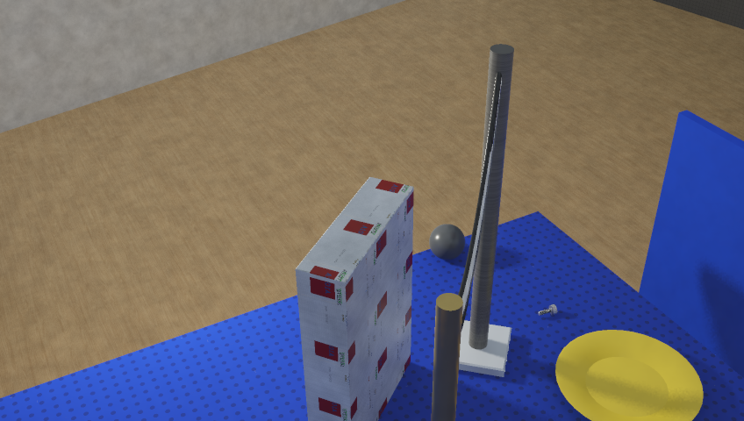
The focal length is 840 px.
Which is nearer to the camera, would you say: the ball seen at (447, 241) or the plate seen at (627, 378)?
plate

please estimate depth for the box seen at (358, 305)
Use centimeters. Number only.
88.7

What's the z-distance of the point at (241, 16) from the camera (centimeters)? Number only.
407.1

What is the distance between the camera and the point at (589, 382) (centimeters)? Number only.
109.8

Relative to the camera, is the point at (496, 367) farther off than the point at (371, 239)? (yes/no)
yes

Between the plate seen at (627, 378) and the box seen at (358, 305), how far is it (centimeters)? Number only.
43.1

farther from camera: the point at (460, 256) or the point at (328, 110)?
point at (328, 110)

